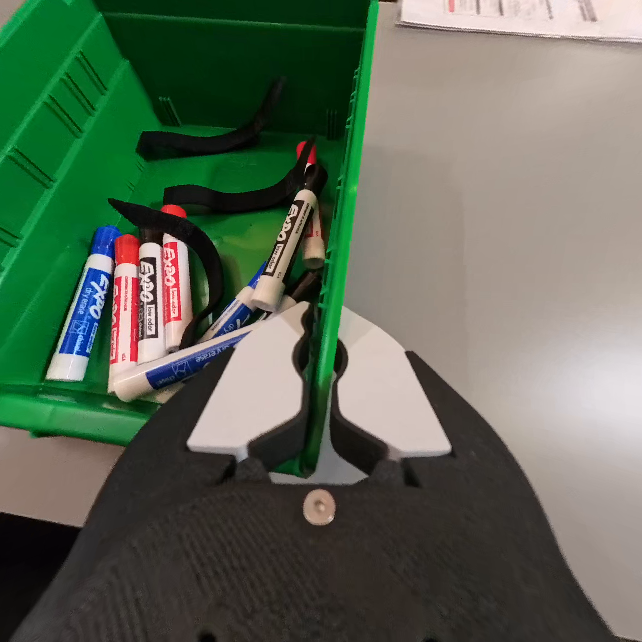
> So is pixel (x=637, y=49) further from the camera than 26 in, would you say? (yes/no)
No.
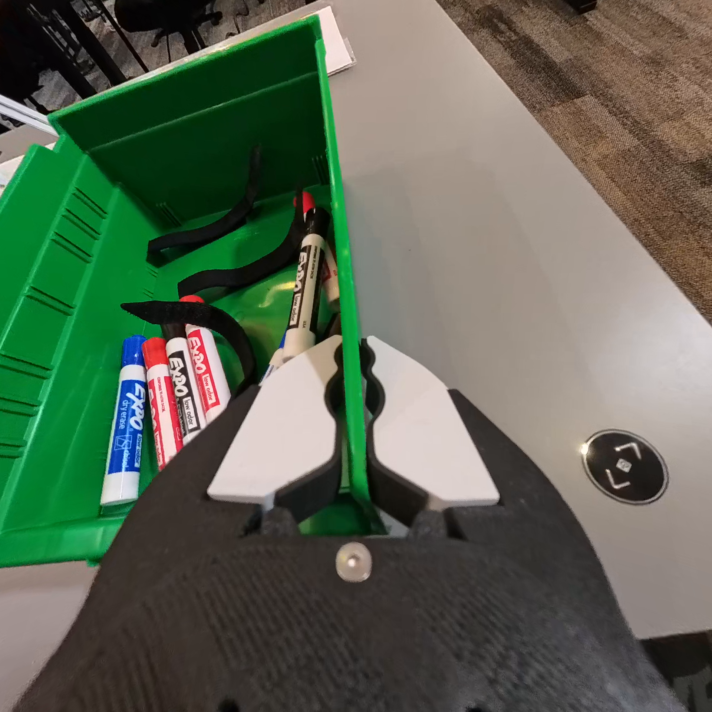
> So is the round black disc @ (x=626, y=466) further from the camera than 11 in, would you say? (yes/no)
No.
